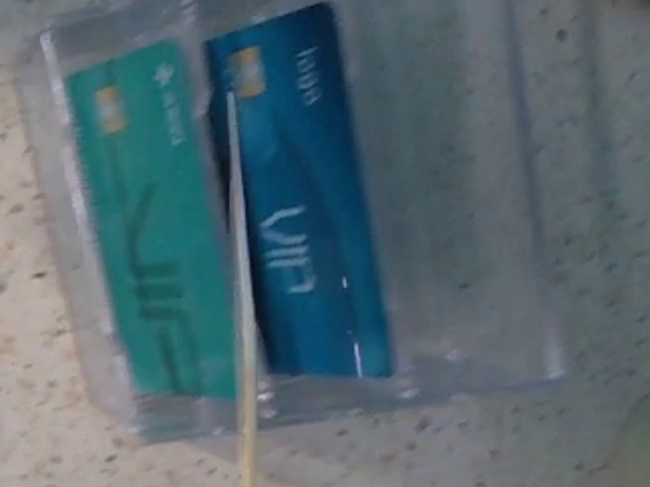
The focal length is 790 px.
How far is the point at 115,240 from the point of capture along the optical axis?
0.20m

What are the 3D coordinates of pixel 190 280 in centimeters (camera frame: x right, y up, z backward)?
(-3.3, -0.9, -19.0)

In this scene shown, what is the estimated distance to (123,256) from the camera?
0.20 meters

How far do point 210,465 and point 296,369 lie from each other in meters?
0.06

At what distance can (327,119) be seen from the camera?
17.9cm

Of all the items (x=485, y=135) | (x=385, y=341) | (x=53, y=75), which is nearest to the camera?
(x=385, y=341)

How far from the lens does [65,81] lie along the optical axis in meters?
0.20

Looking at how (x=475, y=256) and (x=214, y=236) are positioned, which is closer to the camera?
(x=214, y=236)

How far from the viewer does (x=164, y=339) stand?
200 millimetres

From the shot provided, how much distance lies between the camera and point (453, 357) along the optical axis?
0.24 metres

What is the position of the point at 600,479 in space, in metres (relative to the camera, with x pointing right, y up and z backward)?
(0.087, -0.076, -0.255)

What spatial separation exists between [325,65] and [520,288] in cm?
10.5

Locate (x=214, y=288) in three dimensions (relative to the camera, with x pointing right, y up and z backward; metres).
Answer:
(-0.027, -0.011, -0.186)

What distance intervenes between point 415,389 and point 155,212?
9.8cm

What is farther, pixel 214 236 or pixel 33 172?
pixel 33 172

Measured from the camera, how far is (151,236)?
19.5cm

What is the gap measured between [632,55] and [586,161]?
33 mm

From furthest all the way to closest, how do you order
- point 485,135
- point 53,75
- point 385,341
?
point 485,135 > point 53,75 > point 385,341

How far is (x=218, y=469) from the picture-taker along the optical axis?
23.7 centimetres

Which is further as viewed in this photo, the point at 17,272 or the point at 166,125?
the point at 17,272

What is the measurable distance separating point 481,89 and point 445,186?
29mm

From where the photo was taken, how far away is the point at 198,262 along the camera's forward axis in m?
0.19

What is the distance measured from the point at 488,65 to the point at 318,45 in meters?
0.08
